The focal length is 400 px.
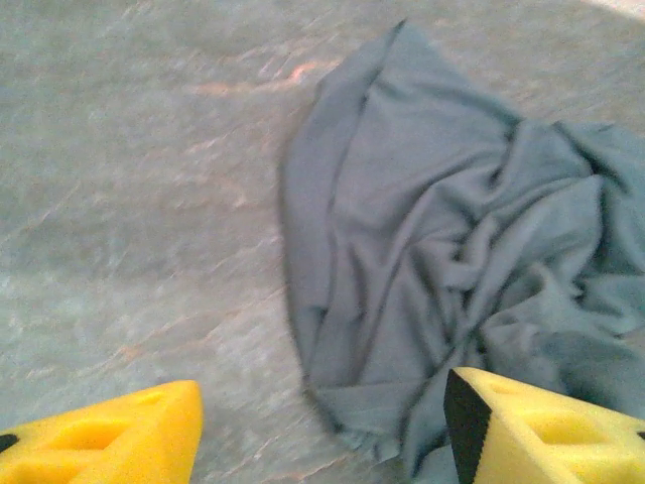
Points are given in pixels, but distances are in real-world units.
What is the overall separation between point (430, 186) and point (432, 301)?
11.8 centimetres

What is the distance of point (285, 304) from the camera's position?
0.274 m

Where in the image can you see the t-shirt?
(442, 232)

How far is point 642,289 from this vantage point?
33.9cm

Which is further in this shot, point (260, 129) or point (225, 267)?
point (260, 129)

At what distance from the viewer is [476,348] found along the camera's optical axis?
0.254 m

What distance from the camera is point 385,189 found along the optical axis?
0.337 m

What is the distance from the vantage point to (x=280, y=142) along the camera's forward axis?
319mm

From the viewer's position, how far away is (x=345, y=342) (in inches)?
10.60

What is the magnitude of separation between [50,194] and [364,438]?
248 mm

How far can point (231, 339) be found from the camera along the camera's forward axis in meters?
0.252

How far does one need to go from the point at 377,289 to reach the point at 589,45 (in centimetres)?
55.7

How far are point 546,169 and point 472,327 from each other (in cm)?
22.8

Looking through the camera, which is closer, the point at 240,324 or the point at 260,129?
the point at 240,324

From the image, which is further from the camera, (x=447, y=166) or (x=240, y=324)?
(x=447, y=166)

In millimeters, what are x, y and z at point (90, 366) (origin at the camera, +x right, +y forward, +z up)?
(-128, 221, -69)

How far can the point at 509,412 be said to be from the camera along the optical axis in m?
0.065

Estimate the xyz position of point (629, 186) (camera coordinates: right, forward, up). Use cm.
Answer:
(31.4, 39.5, 5.7)
